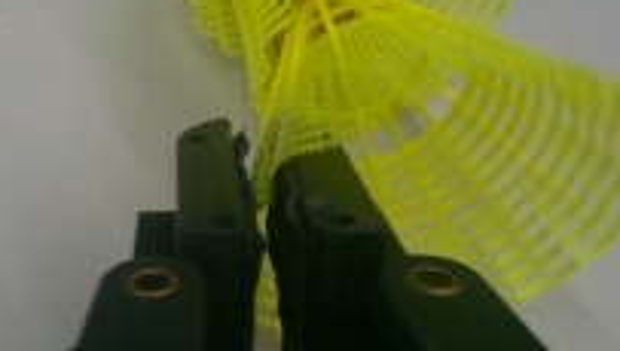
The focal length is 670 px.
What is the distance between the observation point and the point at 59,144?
13.2cm

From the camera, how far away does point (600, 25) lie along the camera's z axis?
0.205m

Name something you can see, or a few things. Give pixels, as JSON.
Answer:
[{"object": "stacked yellow plastic shuttlecocks", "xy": [374, 25]}]

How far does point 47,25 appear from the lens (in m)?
0.146

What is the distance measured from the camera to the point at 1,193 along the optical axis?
0.402ft

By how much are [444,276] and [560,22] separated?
147 millimetres

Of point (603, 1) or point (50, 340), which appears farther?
point (603, 1)

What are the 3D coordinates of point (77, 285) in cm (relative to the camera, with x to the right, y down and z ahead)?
(-4.3, 2.1, 11.9)

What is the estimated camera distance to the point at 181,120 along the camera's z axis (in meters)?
0.144

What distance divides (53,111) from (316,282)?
8.3cm

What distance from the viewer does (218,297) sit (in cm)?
7.6

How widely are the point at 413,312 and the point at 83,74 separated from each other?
0.333ft

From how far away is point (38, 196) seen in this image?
0.125 m

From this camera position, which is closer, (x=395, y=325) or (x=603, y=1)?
(x=395, y=325)

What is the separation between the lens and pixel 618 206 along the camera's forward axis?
0.166 metres

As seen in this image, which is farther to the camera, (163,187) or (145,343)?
(163,187)

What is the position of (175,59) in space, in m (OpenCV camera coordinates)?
(-0.032, -0.027, 0.152)
